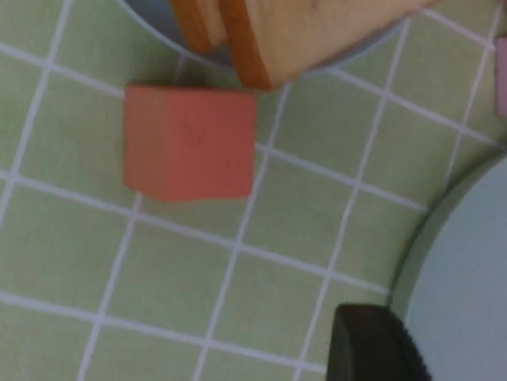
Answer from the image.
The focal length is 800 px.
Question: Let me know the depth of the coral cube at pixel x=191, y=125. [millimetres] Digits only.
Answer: 257

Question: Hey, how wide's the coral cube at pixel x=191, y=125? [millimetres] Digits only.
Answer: 45

